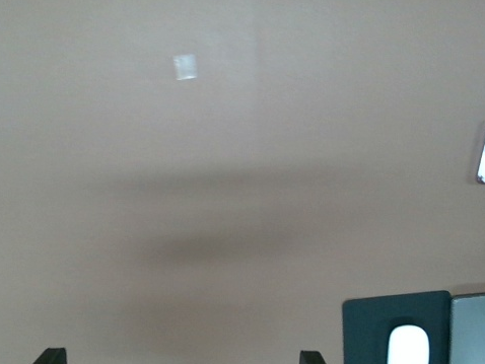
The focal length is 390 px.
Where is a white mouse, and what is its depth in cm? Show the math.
Position in the image: (407, 358)
Endpoints: (388, 356), (428, 356)
Apparent size = 428 − 388 = 40 px
True size ≈ 6.0 cm
Distance = focal length × true size ÷ apparent size = 390 × 6.0 ÷ 40 = 58.5 cm
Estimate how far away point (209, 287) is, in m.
0.60
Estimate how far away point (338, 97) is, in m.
0.51
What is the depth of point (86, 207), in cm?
56.7
